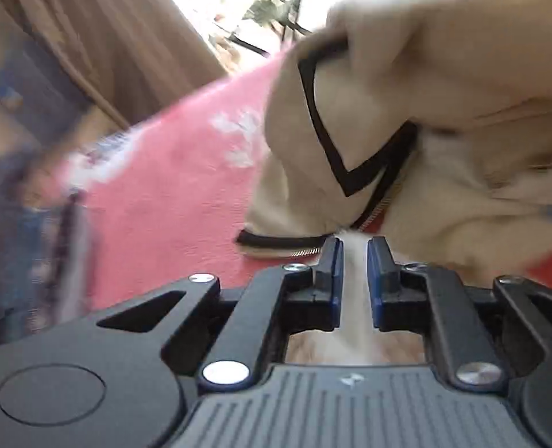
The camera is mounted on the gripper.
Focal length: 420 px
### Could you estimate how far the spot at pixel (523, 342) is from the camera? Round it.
Approx. 7 centimetres

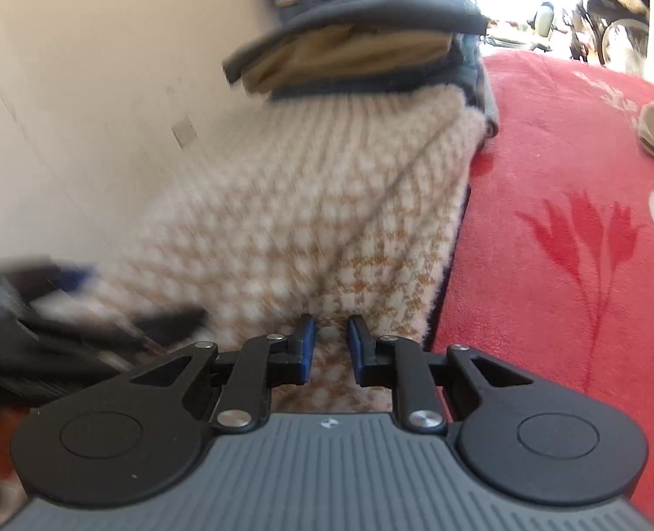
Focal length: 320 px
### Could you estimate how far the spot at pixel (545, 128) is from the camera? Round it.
Approx. 31 centimetres

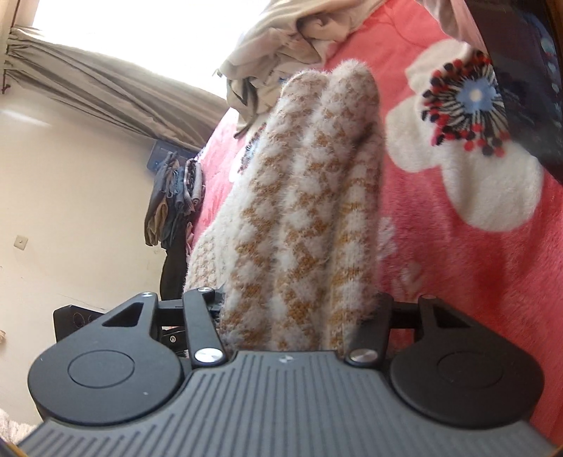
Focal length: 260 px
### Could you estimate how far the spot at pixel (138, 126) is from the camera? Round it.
Approx. 180 centimetres

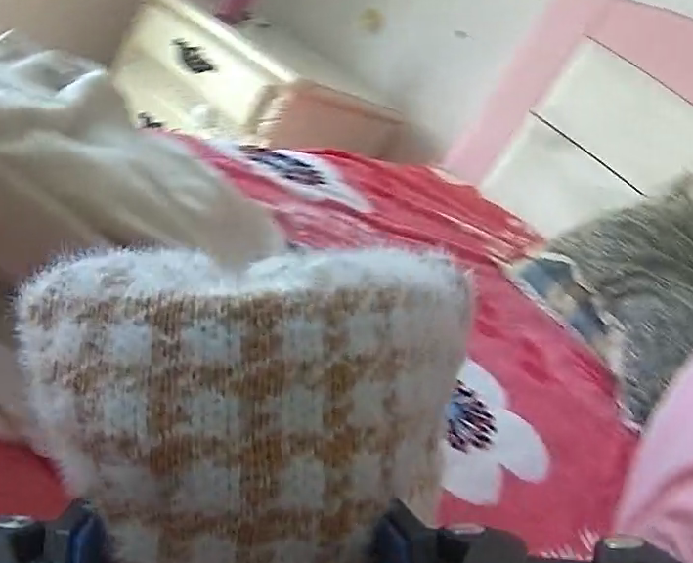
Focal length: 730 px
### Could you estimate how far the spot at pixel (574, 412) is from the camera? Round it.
Approx. 82 centimetres

